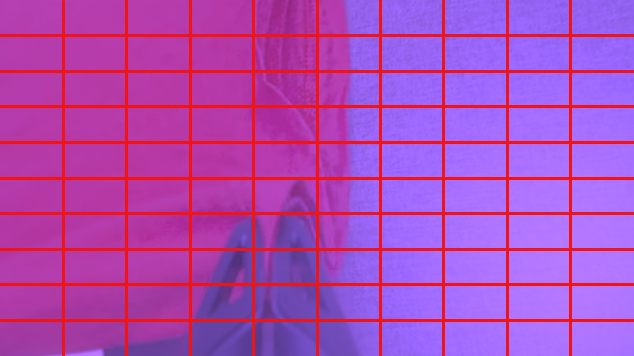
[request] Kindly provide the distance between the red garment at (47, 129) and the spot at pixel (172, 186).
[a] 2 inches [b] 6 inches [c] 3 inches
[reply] c
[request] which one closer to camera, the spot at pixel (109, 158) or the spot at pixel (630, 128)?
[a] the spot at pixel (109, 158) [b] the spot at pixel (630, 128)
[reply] b
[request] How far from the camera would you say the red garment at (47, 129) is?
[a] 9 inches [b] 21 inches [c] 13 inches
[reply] a
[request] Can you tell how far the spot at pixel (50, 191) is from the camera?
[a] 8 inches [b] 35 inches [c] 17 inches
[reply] a
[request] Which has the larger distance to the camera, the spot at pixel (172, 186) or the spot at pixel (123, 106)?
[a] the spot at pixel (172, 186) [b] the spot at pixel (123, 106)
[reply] b
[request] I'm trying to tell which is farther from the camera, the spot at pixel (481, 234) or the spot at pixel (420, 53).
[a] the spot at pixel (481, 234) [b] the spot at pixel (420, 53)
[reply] b
